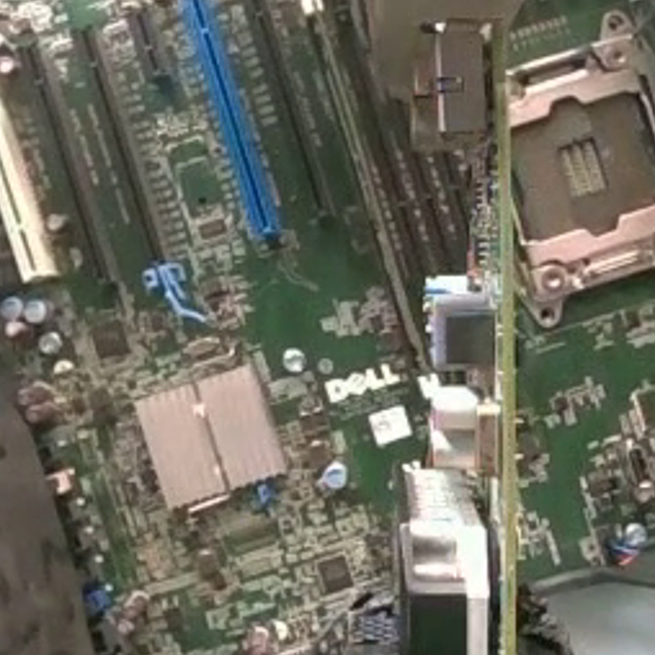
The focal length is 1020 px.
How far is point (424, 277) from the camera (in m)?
0.37
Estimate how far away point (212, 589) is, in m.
0.37
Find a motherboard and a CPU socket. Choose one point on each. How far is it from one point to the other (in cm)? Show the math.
Motherboard: pixel (194, 225), depth ≈ 36.8 cm
CPU socket: pixel (607, 192), depth ≈ 37.0 cm
Offset in the image plane ≈ 15.0 cm
Depth offset = 37.0 − 36.8 = 0.2 cm
Distance = √(offset in the image plane² + depth offset²) = √(15.0² + 0.2²) = 15.0 cm
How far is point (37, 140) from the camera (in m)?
0.37
